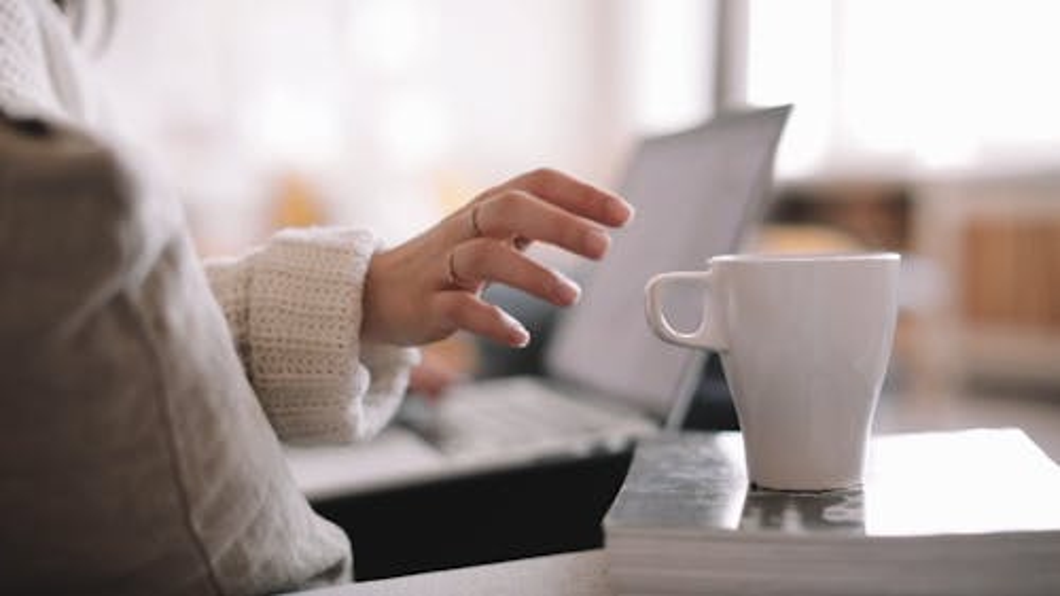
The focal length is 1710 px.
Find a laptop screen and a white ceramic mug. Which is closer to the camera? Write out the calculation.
Laptop screen: at (660, 240), depth ≈ 100.9 cm
White ceramic mug: at (796, 355), depth ≈ 67.1 cm
Compare the depths: 67.1 < 100.9
Closer: white ceramic mug
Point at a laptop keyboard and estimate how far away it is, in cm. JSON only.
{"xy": [528, 421], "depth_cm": 104.7}
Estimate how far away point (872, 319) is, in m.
0.673
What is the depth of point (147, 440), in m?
0.597
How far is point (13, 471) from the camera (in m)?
0.593
